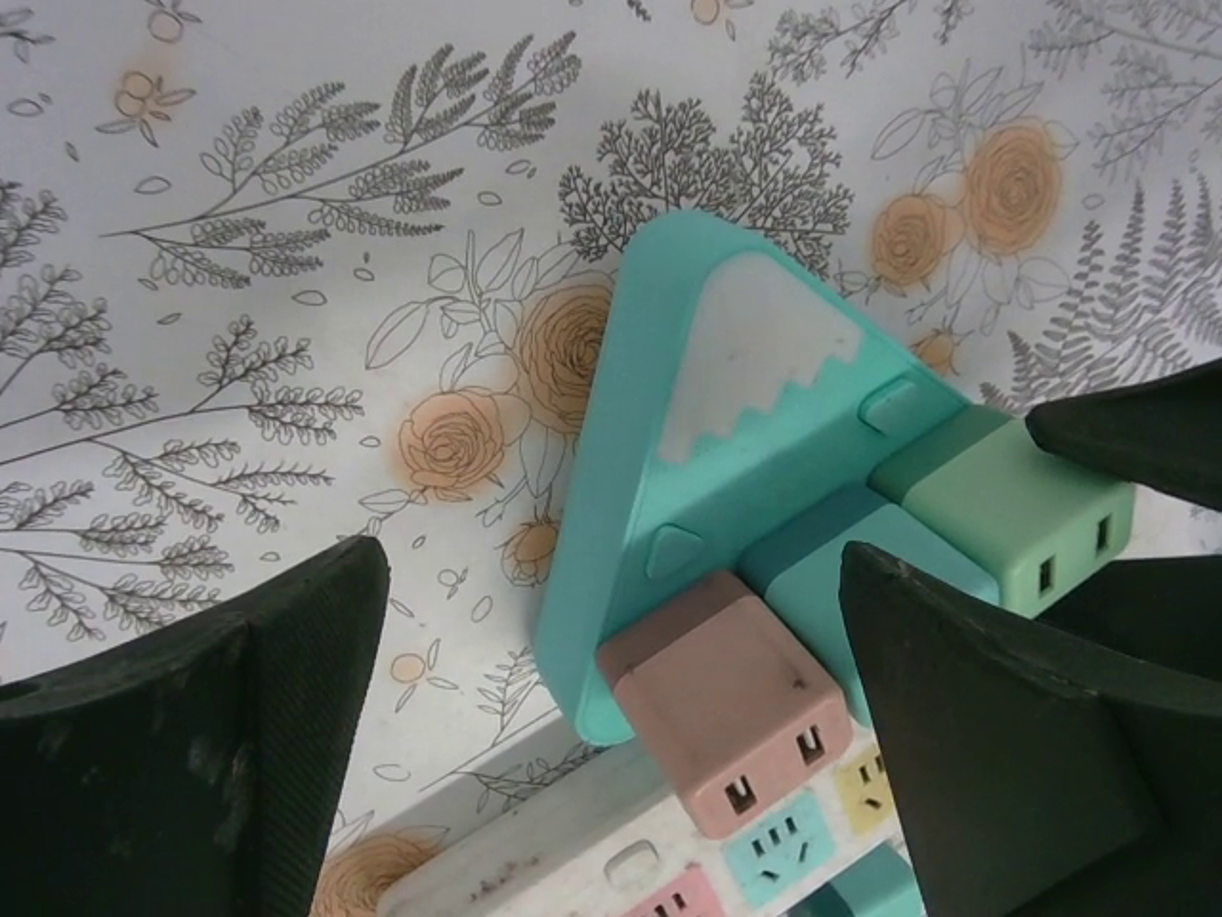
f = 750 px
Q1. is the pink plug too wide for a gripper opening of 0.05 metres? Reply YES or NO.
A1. NO

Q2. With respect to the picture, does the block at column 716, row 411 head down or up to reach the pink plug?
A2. down

